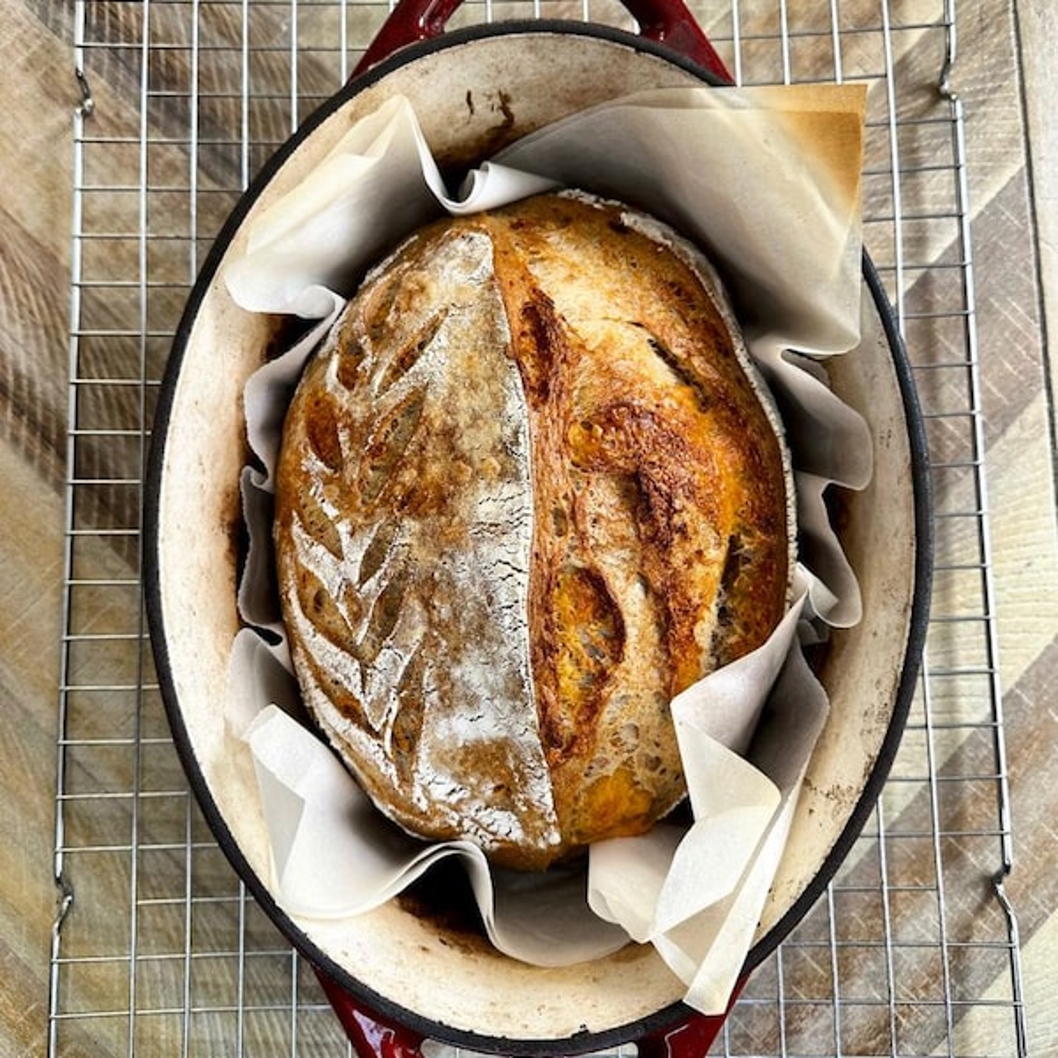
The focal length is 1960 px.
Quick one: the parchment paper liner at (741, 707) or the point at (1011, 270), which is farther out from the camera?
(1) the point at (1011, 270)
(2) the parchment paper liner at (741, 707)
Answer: (1)
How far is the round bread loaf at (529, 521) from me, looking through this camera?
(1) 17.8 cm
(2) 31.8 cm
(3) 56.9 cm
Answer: (3)
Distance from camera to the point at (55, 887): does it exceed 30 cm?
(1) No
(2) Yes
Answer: (2)
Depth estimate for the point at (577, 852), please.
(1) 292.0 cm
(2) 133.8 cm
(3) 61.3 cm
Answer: (3)
